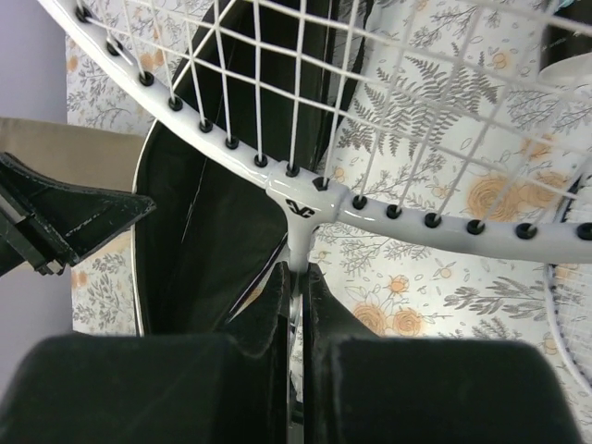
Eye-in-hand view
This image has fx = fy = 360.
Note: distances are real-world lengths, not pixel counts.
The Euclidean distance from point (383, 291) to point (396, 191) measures 10.3 cm.
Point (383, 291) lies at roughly 37.3 cm from the camera.
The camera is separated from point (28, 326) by 69.2 cm.
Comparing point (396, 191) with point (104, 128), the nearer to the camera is point (396, 191).
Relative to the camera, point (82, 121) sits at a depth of 66.5 cm.
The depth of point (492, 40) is 31.4 cm.
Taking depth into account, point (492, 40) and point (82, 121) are 67.1 cm apart.
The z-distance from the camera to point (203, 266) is 44.0 cm.
